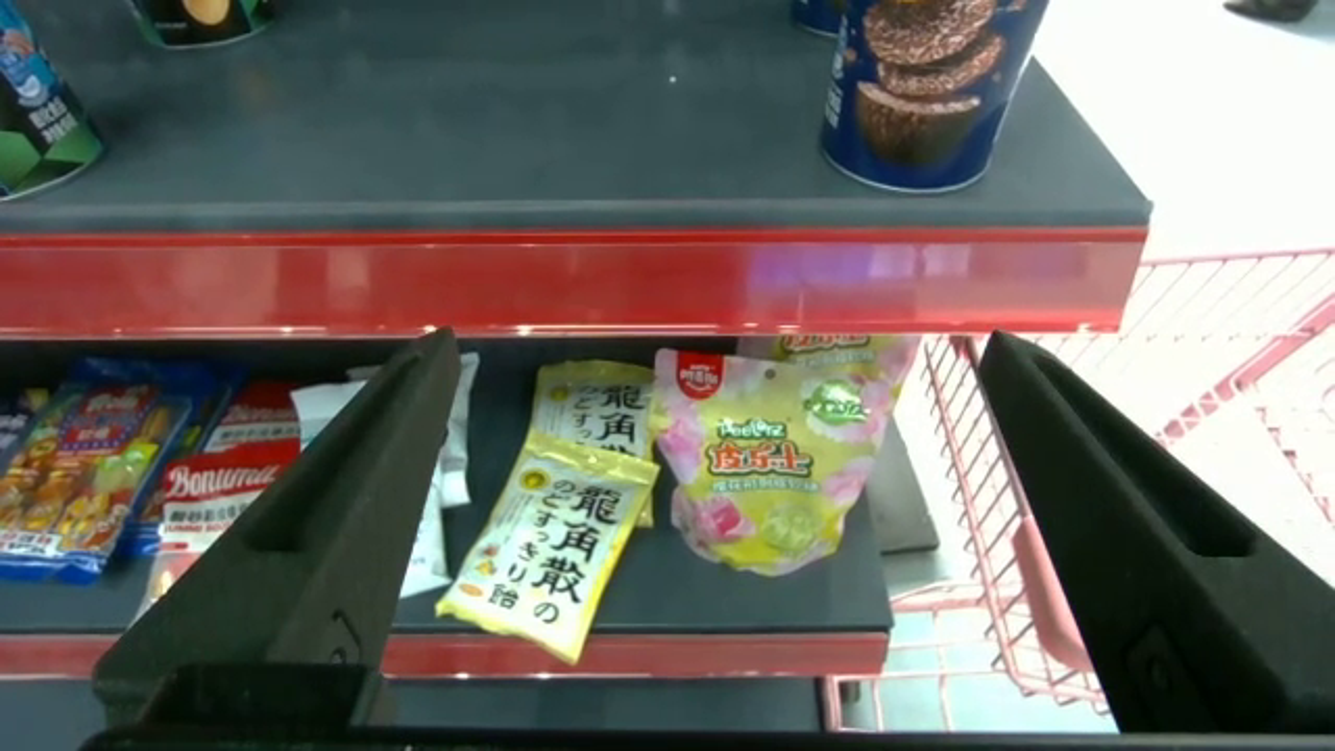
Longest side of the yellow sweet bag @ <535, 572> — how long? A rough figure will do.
around 0.18 metres
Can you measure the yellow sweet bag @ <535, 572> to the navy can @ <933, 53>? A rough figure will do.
around 0.49 metres
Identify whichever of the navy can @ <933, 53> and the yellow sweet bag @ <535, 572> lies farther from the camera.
the yellow sweet bag
